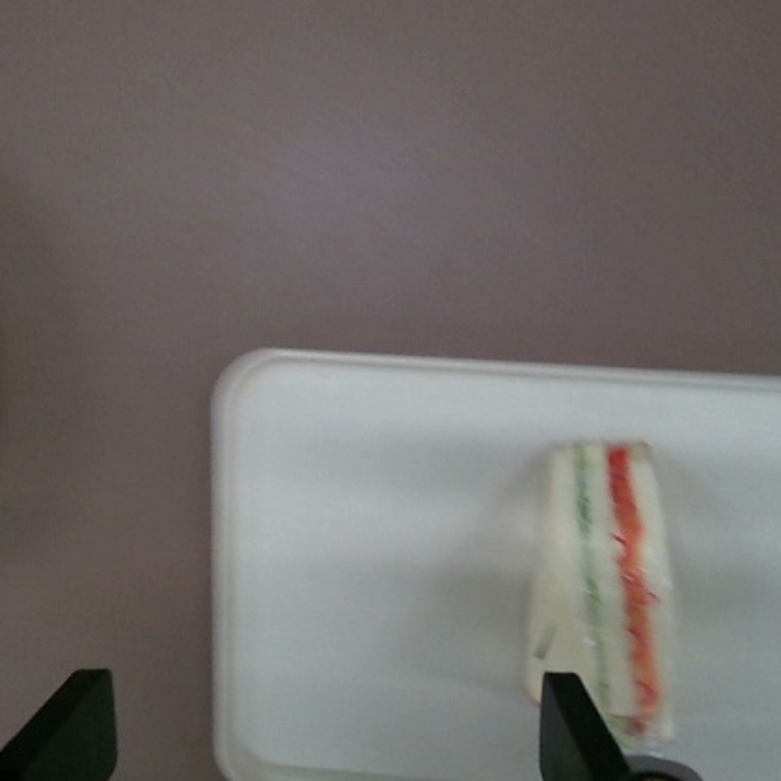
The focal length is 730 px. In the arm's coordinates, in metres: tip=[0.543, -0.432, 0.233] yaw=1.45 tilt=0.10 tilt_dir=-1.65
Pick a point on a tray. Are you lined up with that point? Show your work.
Tray: at (383, 532)
Where the gripper would land: (404, 475)
Error right in the picture ≈ -0.011 m
Error up in the picture ≈ -0.032 m
Picture right, in the arm's axes = (cos(yaw), sin(yaw)) = (cos(1.45), sin(1.45)) = (0.121, 0.993)
Picture up, in the arm's axes = (-sin(yaw), cos(yaw)) = (-0.993, 0.121)
Move = error right * picture right + error up * picture up = -0.011 * (0.121, 0.993) + (-0.032) * (-0.993, 0.121) = (0.030, -0.015) m
New position = tip + move = (0.543, -0.432) + (0.030, -0.015) = (0.573, -0.447) m
Distance to move = sqrt(0.030^2 + (-0.015)^2) = 0.034 m
Lined up (within 0.02 m)? 0.034 >= 0.02, so no
